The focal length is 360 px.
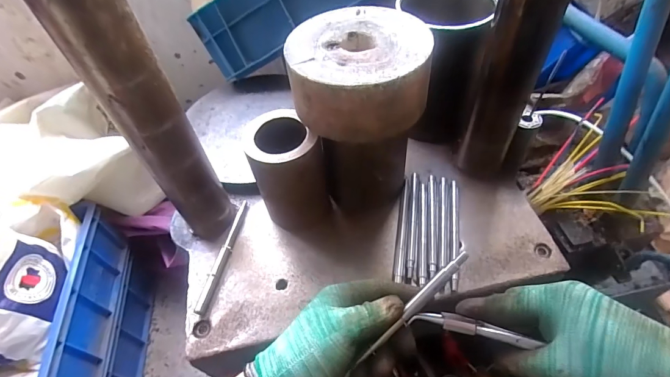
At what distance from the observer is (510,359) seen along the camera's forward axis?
289 mm

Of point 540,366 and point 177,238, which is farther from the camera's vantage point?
point 177,238

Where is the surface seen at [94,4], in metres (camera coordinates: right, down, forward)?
(-0.176, -0.134, 0.274)

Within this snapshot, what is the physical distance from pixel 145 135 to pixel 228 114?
281mm

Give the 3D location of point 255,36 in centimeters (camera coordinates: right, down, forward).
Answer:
(-13.3, -25.4, 62.0)

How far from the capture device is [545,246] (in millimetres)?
449

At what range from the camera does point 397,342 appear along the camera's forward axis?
307mm

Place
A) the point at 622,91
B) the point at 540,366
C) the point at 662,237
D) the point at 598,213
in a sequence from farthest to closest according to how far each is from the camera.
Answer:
1. the point at 662,237
2. the point at 598,213
3. the point at 622,91
4. the point at 540,366

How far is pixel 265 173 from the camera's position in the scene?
42.8 centimetres

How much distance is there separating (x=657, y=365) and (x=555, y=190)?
14.66 inches

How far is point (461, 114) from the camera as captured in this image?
529mm

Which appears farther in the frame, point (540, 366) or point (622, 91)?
point (622, 91)

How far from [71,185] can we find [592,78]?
97.5cm

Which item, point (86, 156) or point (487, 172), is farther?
point (86, 156)

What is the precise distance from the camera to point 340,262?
0.464m

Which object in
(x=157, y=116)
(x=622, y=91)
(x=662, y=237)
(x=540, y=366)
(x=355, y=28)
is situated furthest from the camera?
(x=662, y=237)

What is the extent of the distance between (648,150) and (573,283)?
0.972ft

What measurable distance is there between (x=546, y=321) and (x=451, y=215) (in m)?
0.217

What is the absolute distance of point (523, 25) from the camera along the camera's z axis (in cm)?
36.0

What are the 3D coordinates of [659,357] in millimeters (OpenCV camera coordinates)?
(210, 110, 228)

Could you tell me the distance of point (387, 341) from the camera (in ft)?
1.018

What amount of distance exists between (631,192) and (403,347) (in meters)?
0.422

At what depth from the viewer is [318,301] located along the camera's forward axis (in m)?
0.313
